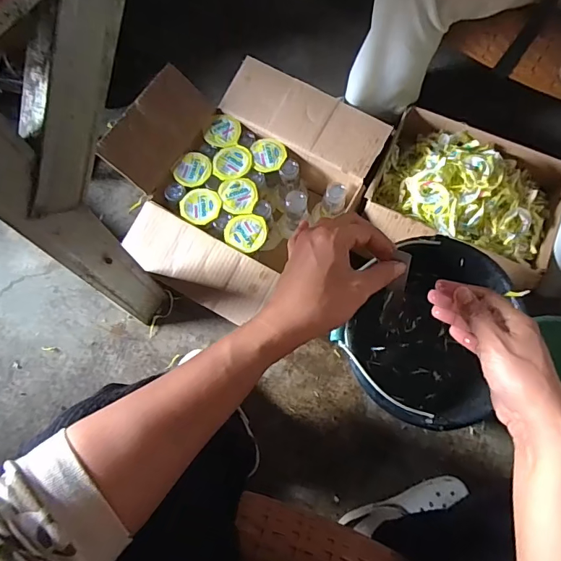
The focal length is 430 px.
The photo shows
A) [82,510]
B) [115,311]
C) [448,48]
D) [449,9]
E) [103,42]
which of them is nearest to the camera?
[82,510]

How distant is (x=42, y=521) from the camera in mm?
252

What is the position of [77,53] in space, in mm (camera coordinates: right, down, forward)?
(-189, -211, 402)

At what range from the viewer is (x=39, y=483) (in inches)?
10.32

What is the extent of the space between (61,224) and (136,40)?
61.9 centimetres

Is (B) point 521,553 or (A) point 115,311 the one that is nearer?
(B) point 521,553

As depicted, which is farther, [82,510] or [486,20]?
[486,20]

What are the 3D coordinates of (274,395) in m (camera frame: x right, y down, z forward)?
(-0.012, 0.217, 0.820)

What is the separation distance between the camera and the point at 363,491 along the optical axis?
77.7 cm

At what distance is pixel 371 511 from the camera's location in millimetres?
718

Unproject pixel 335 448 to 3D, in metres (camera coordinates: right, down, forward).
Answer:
(0.102, 0.310, 0.799)

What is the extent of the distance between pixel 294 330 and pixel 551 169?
0.782 meters

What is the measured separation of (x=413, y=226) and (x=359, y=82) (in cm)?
28.3

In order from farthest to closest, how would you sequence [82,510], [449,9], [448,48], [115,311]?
[115,311]
[448,48]
[449,9]
[82,510]

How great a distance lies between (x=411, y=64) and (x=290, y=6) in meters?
0.383

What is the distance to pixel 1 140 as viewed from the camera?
1.292ft

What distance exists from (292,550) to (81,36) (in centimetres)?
55.4

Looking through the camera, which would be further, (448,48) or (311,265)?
(448,48)

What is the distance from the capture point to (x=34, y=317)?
87.3 centimetres

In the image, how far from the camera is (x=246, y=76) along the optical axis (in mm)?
853

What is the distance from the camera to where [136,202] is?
938mm

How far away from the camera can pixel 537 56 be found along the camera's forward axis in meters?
0.662

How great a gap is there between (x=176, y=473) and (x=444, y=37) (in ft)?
2.506
